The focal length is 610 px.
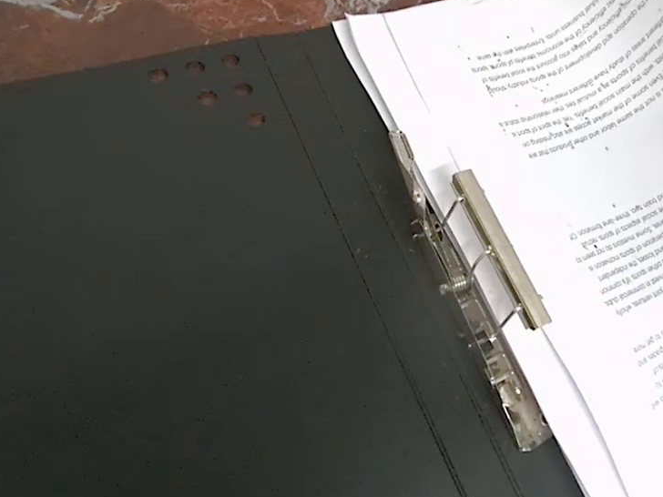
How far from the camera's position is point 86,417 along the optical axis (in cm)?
22.0

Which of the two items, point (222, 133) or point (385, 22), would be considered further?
point (385, 22)

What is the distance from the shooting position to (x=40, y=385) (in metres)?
0.222

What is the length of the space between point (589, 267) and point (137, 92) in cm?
20.6

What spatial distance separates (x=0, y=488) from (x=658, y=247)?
272 mm

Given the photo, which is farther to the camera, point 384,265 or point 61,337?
point 384,265

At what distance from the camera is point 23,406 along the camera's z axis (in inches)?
8.63

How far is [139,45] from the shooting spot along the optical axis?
28.1cm

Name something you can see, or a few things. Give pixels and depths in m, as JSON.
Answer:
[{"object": "metal spine clip", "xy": [491, 255], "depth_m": 0.238}]

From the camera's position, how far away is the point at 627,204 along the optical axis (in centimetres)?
28.3

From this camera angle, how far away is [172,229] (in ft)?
0.815

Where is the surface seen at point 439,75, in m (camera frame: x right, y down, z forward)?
(0.055, -0.080, 0.295)

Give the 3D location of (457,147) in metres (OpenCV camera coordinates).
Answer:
(0.061, -0.044, 0.280)

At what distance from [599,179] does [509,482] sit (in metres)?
0.146

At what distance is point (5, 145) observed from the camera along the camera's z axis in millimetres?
253

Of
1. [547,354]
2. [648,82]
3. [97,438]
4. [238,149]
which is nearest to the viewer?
[97,438]

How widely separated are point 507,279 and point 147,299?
0.132 meters

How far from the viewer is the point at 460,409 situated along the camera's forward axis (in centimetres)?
23.5
